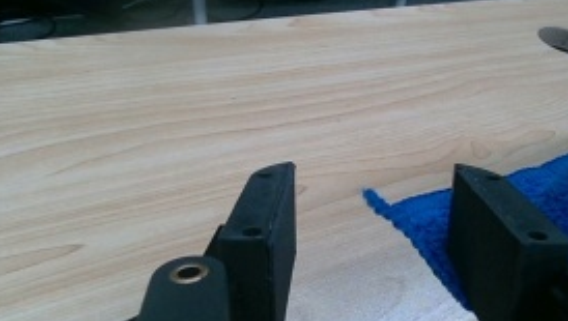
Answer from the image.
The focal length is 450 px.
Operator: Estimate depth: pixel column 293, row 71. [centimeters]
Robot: 29.7 cm.
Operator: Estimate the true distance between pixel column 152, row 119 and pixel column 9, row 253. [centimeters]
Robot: 9.7 cm.
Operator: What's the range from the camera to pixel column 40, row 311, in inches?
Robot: 6.6 in.
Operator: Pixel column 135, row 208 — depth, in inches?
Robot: 8.1 in.
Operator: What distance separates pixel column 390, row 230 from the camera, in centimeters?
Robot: 20.1 cm.
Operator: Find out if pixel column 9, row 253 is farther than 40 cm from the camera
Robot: No.
